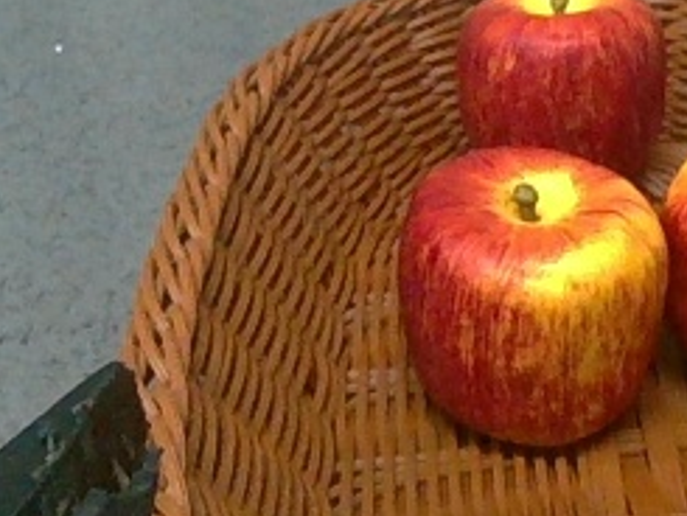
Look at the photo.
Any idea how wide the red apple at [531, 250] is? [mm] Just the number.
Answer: 64
